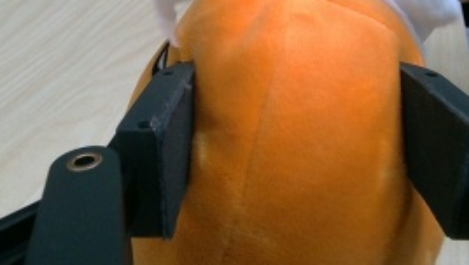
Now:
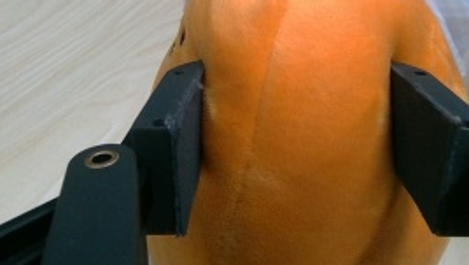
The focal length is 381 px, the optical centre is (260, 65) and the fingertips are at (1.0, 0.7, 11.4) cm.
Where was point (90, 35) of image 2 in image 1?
[56, 52]
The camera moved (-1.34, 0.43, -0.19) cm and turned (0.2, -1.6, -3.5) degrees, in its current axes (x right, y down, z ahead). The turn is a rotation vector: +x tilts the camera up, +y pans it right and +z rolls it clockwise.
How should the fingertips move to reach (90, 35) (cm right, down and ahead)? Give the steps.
Match in image 1: (56, 52)
Lens distortion: small
Corrected for the turn = (56, 52) rotated by (-0.2, 1.6, 3.5) degrees = (71, 42)
Disparity in x = 71 - 90 = -19 px
Pixels from centre = 71 - 260 = -189 px
Depth = (focal length * move right - pixels from centre * move ahead) / disparity = (381 * (-1.34) - (-189) * (-0.19)) / (-19) = (-510.54 - 35.91) / (-19) = -546.45 / (-19) = 28.8 cm
Right of the camera ~ -13.0 cm
Down from the camera ~ -2.2 cm
From the fingertips = (right, down, depth) - fingertips = (-13.0, -2.2, 28.8) - (1.0, 0.7, 11.4) = (-14.0, -2.9, 17.4) cm
If I closed now, would that point be between the fingertips? no
